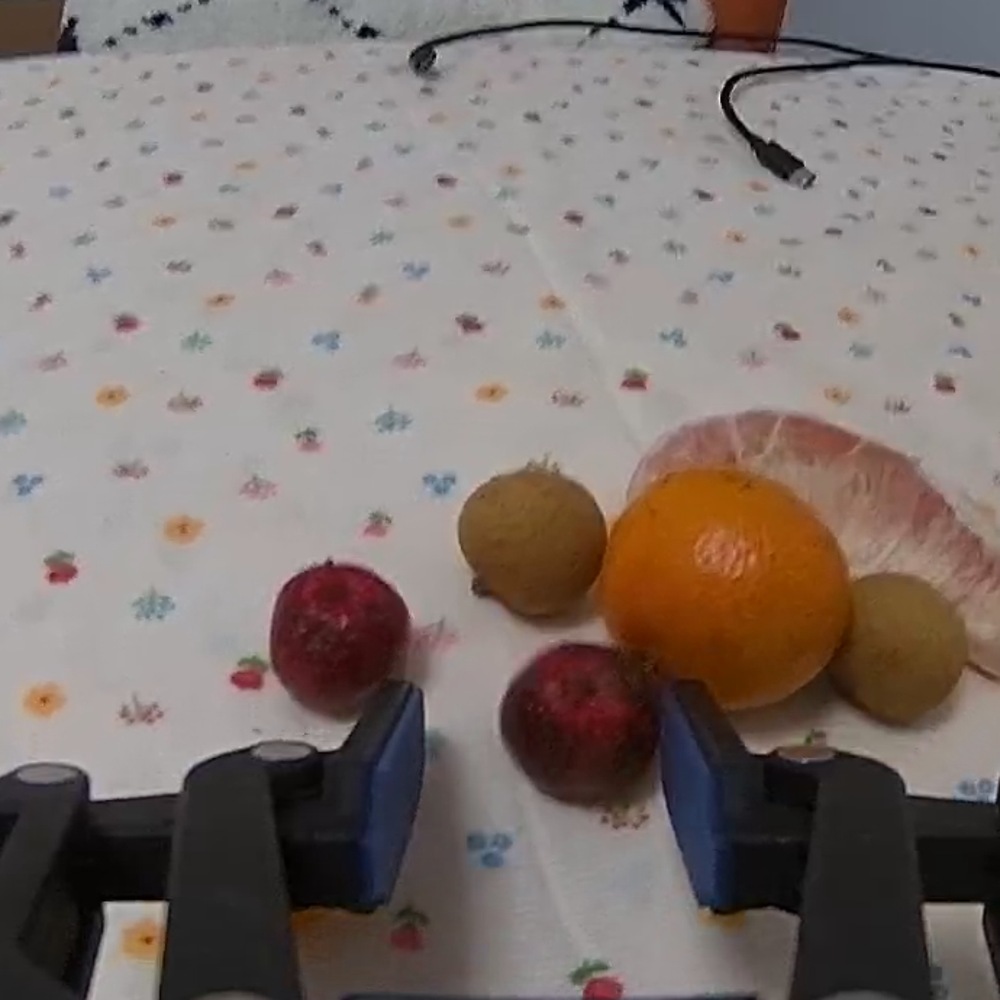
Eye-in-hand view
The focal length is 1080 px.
If a marble started at the peeled pink pomelo segment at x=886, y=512 and rolled straight toward the right edge of the photo, would it cross the photo's centre line?

no

Should a gripper that must stay clear of the peeled pink pomelo segment avoid moving right from the dark red fruit at x=578, y=709, as seen by the camera?

yes

If a printer prints this photo starting from its top edge, which of the dark red fruit at x=578, y=709 or the peeled pink pomelo segment gets printed first?

the peeled pink pomelo segment

